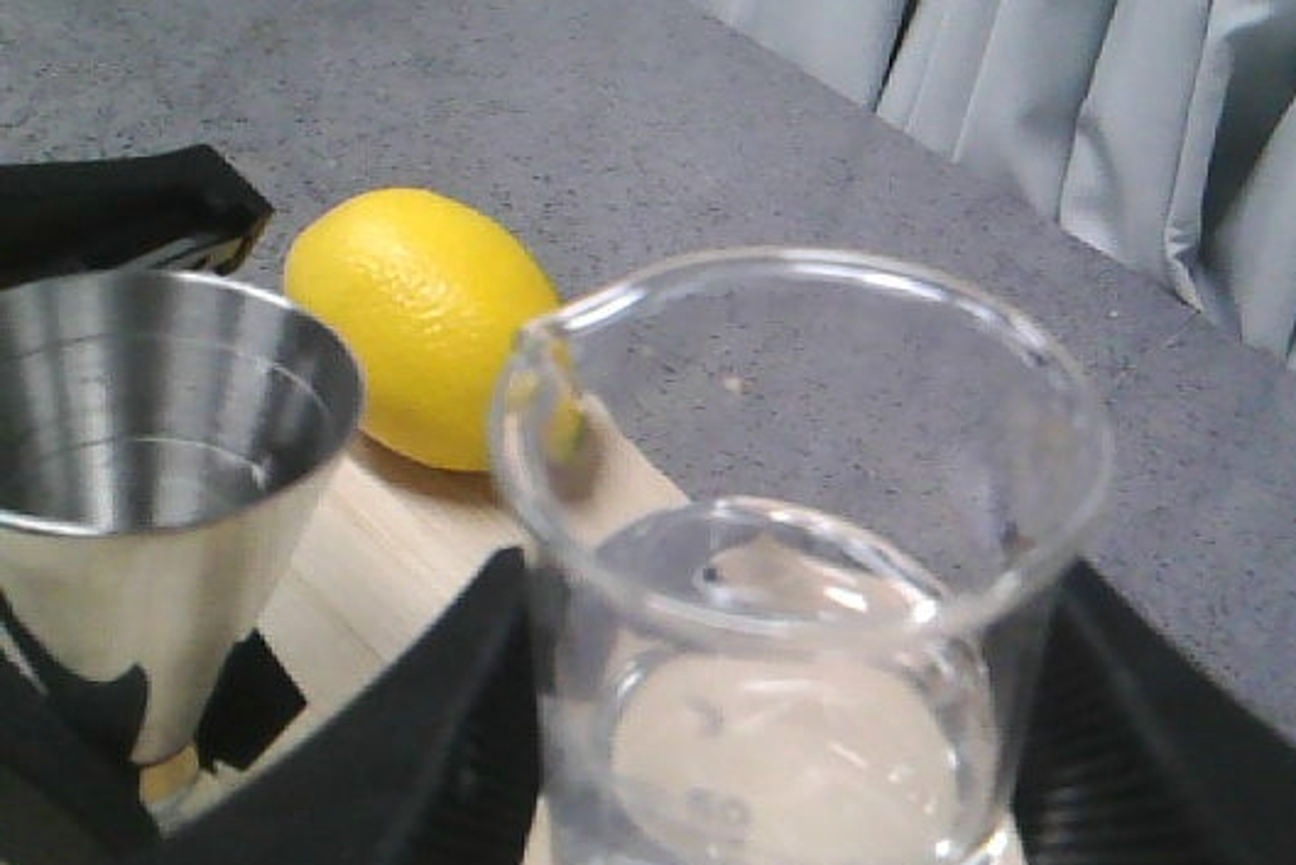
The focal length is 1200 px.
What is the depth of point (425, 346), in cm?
29.3
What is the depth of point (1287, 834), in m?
0.069
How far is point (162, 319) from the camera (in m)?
0.152
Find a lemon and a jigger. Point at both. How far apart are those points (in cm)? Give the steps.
Lemon: pixel (422, 283), depth ≈ 29.8 cm
Jigger: pixel (177, 405), depth ≈ 15.6 cm
Gap across the image ≈ 2.2 cm
Depth gap = 29.8 - 15.6 = 14.2 cm
Total distance = √(gap across the image² + depth gap²) = √(2.2² + 14.2²) = 14.4 cm
